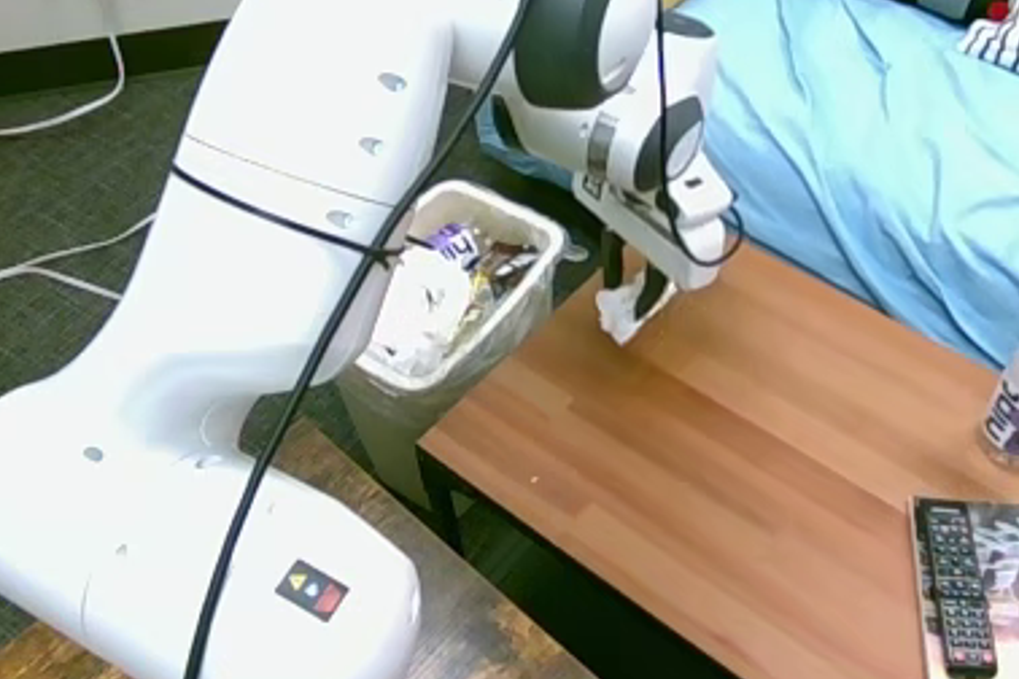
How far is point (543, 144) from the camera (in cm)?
93.2
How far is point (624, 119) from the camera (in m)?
0.895
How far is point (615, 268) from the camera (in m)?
1.164
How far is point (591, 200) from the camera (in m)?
1.137
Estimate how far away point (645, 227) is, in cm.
107.3
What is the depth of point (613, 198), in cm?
110.3
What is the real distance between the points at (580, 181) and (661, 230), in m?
0.131
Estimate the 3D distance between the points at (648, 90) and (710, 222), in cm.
17.4
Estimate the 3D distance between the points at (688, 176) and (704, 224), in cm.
5.0
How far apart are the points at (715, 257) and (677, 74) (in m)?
0.204
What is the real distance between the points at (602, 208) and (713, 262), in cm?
14.9
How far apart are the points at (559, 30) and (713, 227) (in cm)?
54.7
